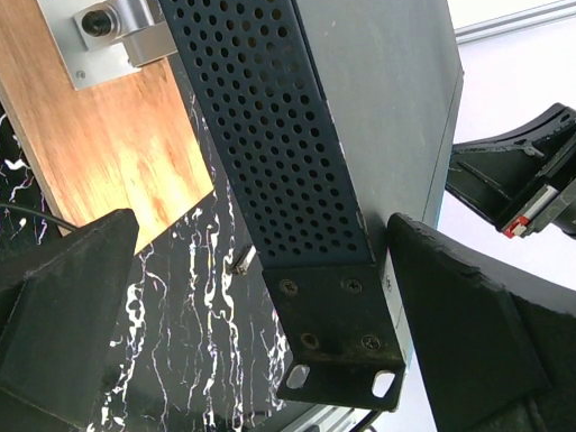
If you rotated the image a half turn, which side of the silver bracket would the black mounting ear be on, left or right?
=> left
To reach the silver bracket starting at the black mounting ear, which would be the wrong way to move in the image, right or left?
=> right
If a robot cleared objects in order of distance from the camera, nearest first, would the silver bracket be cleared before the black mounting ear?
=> no
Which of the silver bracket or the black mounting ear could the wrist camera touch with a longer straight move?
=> the silver bracket
